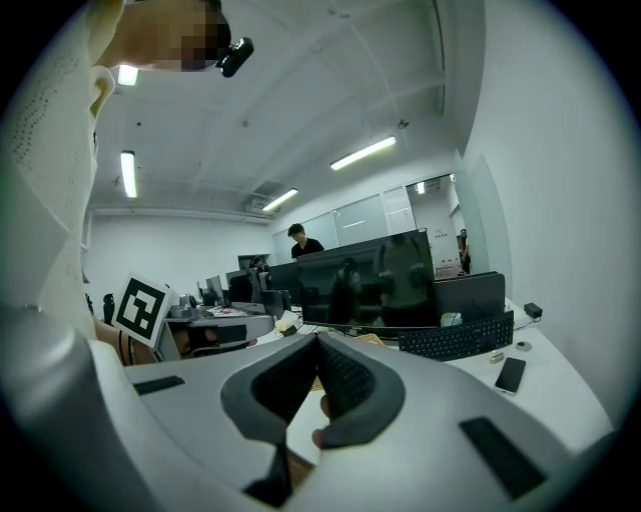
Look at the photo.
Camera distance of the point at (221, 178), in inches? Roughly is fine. 113 in
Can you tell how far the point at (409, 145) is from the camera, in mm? 2234 mm
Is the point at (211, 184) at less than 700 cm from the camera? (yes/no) yes
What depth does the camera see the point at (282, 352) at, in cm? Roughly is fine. 8 cm
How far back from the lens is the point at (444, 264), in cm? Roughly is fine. 238 cm
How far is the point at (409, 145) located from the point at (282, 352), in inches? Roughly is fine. 138 in
